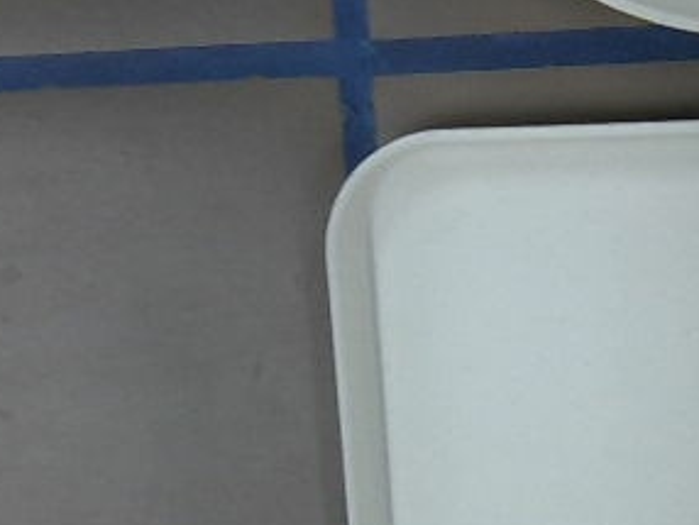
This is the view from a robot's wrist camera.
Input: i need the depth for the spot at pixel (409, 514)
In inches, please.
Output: About 13.9 inches.
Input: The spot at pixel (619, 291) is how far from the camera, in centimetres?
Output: It's about 32.5 centimetres away.
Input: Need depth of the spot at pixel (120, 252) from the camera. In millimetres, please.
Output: 358 millimetres from the camera.
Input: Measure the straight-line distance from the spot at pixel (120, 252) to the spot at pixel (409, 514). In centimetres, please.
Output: Just about 11.9 centimetres.
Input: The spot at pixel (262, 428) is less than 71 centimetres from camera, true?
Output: yep
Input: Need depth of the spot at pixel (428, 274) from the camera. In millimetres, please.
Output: 336 millimetres from the camera.
